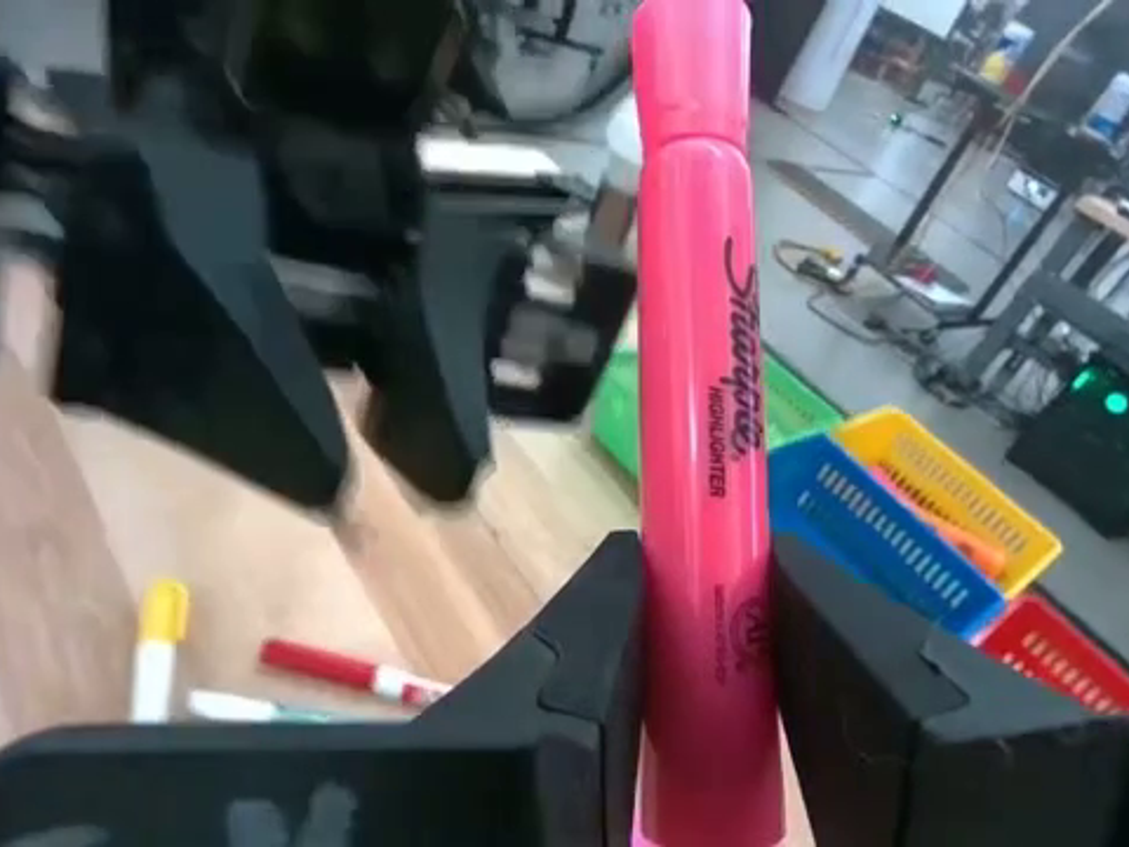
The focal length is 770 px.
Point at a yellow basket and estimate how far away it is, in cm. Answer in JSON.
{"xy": [892, 445], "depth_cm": 58.6}
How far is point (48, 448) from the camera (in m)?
0.347
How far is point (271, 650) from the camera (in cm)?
30.7
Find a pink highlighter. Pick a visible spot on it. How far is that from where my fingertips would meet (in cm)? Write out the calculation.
Where the fingertips would meet: at (705, 559), depth ~ 10.9 cm
Pink highlighter: at (713, 787), depth ~ 8.9 cm
Forward = object depth - fingertip depth = 8.9 - 10.9 = -2.0 cm
Right of the fingertips ~ -0.1 cm
Down from the fingertips ~ 2.3 cm
Total distance = sqrt(forward**2 + right**2 + down**2) = sqrt((-2.0)**2 + (-0.1)**2 + 2.3**2) = 3.0 cm
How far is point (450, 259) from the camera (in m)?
0.175
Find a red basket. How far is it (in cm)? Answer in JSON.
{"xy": [1033, 638], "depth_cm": 45.4}
